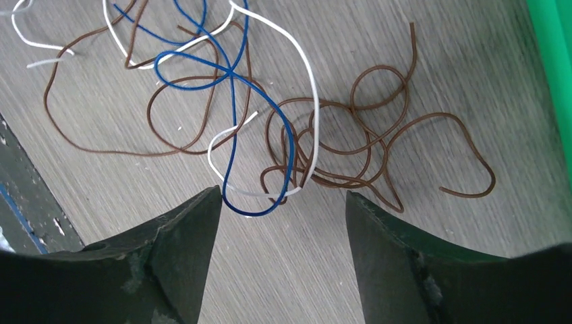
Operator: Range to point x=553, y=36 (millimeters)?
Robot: 109
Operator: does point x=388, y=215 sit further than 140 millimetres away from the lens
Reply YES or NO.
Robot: NO
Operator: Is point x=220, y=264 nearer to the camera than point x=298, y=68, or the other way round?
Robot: point x=298, y=68
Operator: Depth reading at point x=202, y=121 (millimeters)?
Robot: 204
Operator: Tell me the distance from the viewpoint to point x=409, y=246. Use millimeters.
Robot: 78
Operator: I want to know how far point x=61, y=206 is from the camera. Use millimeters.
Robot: 281
